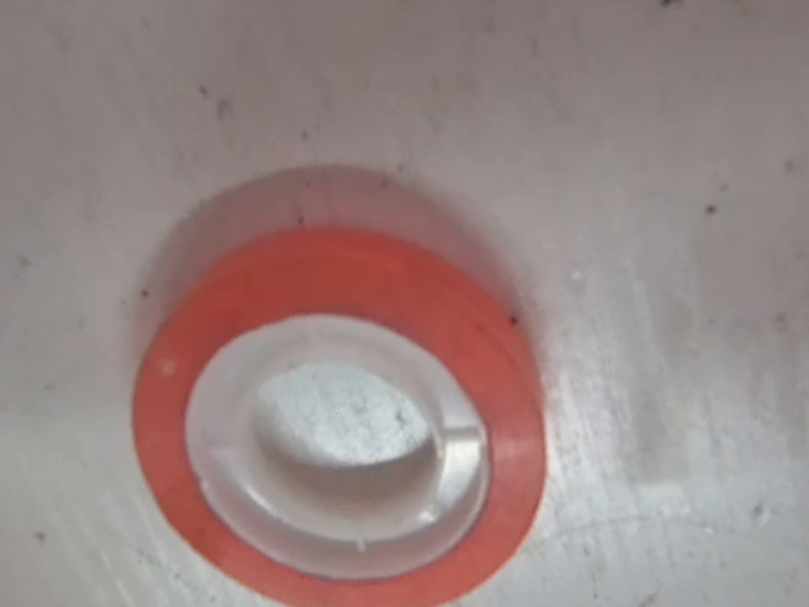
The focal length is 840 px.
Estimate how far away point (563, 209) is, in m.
0.099
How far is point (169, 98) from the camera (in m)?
0.098
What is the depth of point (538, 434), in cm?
11.0
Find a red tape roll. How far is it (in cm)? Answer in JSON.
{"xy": [326, 270], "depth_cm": 10.3}
